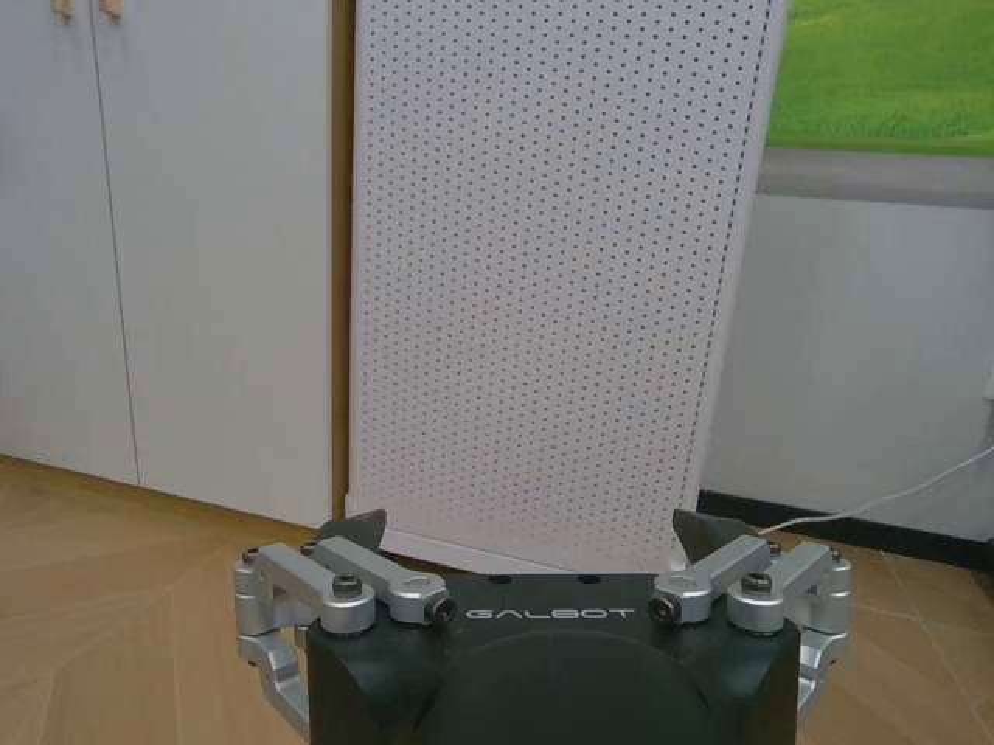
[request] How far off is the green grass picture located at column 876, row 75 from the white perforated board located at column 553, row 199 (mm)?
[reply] 720
